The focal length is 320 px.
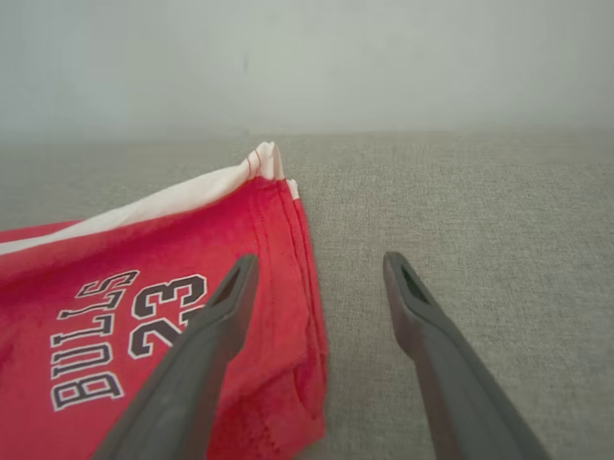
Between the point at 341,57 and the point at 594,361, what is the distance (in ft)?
1.078

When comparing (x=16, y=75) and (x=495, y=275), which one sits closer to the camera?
(x=495, y=275)

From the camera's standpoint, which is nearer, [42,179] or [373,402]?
[373,402]

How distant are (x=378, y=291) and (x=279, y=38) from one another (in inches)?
11.76

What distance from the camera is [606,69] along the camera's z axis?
279mm

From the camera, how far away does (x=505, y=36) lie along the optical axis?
0.930ft

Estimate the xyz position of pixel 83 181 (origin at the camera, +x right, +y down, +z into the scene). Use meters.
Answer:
(-0.185, -0.040, 0.274)

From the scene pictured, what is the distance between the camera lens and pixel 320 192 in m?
0.198

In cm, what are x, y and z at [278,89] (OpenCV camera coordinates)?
(-3.1, -15.8, 36.9)

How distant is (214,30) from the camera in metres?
0.339

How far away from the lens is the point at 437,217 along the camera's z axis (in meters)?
0.163

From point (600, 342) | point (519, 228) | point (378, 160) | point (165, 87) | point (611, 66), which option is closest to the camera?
point (600, 342)

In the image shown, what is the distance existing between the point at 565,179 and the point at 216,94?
36.1 centimetres

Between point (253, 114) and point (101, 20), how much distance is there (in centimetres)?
17.9

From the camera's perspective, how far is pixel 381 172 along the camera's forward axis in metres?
0.201

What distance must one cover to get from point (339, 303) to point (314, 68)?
28.8cm

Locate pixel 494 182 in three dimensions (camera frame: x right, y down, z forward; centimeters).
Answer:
(10.9, -2.8, 17.5)

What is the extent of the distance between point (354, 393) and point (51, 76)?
517 millimetres

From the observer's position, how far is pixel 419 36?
0.986 feet

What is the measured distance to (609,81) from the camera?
284mm

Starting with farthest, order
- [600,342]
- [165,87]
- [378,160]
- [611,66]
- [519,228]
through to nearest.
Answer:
[165,87]
[611,66]
[378,160]
[519,228]
[600,342]

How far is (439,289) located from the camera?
0.134 m

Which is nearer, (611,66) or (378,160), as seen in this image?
(378,160)
